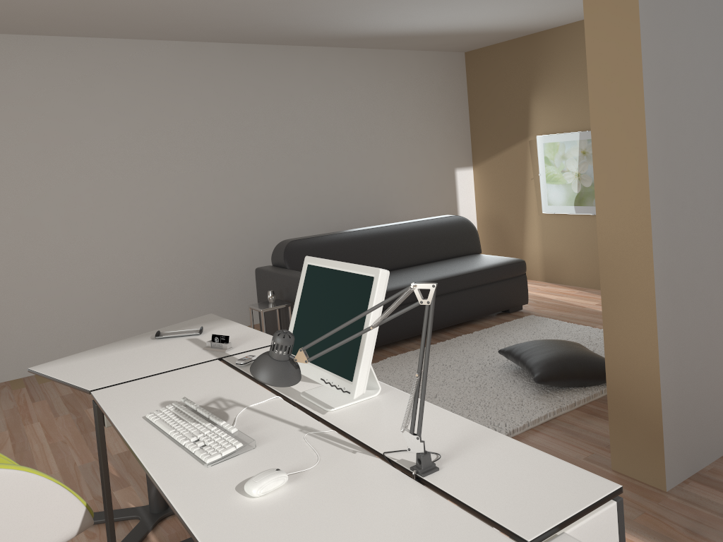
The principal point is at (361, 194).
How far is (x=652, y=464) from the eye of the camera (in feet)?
8.45

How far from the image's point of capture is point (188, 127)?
5.50m

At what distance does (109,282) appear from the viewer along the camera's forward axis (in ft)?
16.8

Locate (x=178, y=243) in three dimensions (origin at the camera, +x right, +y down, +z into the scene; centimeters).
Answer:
(-160, 43, 544)

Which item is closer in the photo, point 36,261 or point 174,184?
point 36,261

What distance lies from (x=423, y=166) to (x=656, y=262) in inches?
179

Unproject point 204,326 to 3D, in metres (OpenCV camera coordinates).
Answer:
(-0.78, 0.66, 3.08)

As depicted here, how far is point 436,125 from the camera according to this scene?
708 cm

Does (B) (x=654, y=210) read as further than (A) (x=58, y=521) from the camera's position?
Yes

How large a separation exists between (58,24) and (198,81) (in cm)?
128

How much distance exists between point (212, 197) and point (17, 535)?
13.3 feet

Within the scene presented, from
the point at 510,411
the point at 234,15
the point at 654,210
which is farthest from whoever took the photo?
the point at 234,15

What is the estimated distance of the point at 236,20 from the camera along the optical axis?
4.89 m

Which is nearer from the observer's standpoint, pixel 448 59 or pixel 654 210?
pixel 654 210

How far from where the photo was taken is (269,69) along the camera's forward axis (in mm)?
5927

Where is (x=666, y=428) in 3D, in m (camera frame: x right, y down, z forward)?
(1.24, 0.96, 2.54)

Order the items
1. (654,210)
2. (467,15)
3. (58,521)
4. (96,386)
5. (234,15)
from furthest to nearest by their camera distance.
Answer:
(467,15), (234,15), (654,210), (96,386), (58,521)

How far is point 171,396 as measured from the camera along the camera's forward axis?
6.98 ft

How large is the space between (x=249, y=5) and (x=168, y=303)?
8.66 ft

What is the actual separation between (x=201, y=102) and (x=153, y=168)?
732 millimetres

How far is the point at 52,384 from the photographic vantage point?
14.9 feet

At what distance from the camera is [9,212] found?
4.73 metres

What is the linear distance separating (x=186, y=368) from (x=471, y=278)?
3132 millimetres
